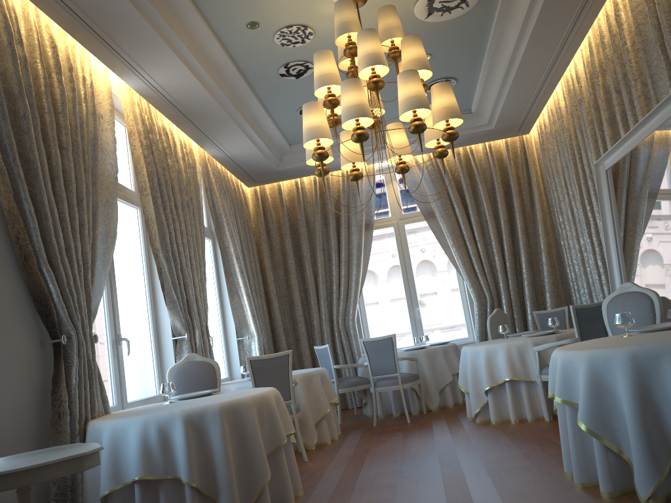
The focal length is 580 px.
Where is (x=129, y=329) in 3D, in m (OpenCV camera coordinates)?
(-2.35, 0.89, 6.63)

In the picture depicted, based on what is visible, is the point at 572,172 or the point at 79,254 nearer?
the point at 79,254

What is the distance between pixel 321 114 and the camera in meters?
4.87

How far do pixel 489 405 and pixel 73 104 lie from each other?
507cm

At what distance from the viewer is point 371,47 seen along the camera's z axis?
471cm

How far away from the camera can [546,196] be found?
986cm

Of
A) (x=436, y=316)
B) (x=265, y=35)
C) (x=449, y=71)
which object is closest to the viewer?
(x=265, y=35)

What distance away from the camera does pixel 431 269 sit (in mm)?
16595

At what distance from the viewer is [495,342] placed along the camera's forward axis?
6461 mm

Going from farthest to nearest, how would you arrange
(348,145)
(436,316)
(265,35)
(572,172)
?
1. (436,316)
2. (572,172)
3. (265,35)
4. (348,145)

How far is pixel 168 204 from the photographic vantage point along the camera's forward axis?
21.7ft

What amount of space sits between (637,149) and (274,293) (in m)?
6.21

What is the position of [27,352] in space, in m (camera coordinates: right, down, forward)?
(-2.17, 0.71, 4.09)

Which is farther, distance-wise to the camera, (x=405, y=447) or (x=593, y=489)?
(x=405, y=447)

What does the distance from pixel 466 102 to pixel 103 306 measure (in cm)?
590

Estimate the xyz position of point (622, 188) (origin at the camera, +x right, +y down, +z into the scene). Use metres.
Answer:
(2.95, -0.65, 5.97)

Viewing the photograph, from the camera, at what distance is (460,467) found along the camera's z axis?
15.0ft

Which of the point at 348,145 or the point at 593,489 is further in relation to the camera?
the point at 348,145

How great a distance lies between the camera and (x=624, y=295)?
4887 mm

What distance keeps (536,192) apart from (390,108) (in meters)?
3.04

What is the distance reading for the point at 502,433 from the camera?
5.65 metres

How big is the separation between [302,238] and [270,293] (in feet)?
3.56

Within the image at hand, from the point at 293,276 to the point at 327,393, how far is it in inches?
134
